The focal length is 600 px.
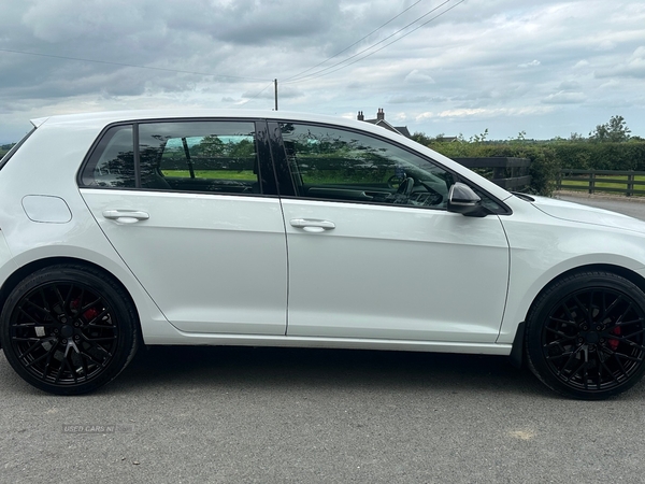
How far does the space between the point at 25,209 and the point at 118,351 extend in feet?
3.38

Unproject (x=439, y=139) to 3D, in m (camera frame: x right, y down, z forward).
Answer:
(4.43, -3.90, 22.66)

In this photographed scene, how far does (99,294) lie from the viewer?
3641 millimetres

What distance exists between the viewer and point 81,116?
3838mm

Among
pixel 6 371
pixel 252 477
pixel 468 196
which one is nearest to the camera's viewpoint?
pixel 252 477

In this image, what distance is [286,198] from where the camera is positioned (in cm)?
367

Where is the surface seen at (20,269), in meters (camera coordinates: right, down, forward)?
(-1.84, 0.17, 3.64)

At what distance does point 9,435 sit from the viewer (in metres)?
3.24

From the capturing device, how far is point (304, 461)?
297 centimetres

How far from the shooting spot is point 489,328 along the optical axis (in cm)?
369

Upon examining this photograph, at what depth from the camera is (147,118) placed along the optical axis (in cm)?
382

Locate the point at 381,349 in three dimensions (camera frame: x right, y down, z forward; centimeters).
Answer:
(37, 67, 373)

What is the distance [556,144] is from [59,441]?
3194cm

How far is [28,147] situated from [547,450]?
3491 mm

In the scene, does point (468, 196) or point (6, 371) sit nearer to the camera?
point (468, 196)

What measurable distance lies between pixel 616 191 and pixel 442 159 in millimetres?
21571

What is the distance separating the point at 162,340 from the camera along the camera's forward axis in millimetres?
3768

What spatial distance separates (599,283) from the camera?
11.8 ft

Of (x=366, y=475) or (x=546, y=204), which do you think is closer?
(x=366, y=475)

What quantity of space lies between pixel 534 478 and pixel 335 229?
1.69 m

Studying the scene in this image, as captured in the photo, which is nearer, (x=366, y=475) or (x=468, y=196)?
(x=366, y=475)

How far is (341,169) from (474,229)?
93 cm

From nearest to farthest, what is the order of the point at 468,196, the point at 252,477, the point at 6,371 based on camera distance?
1. the point at 252,477
2. the point at 468,196
3. the point at 6,371
